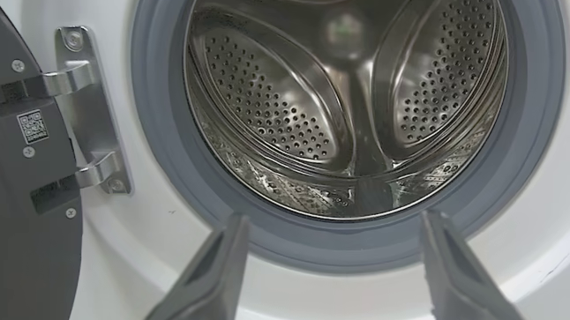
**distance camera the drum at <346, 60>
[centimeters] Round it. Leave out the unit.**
71

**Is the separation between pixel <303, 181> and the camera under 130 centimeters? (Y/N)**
Y

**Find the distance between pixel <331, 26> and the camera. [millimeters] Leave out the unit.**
692

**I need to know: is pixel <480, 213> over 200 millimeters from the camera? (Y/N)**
Y

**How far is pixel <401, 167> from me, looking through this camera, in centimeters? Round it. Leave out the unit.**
75

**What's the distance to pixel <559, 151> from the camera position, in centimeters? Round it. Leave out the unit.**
33

